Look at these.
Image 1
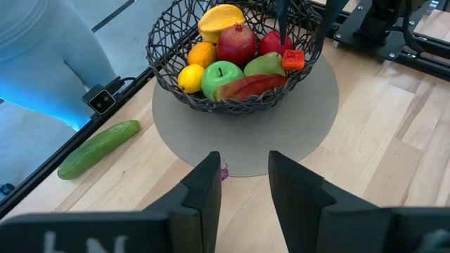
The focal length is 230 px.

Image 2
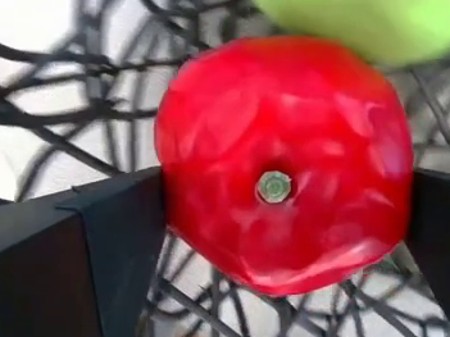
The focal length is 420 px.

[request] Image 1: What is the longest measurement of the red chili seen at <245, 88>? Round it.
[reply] In the real world, the longest dimension of the red chili seen at <245, 88> is about 11 centimetres.
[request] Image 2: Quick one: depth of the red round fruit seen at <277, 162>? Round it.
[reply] The distance between the lens and the red round fruit seen at <277, 162> is 9 centimetres.
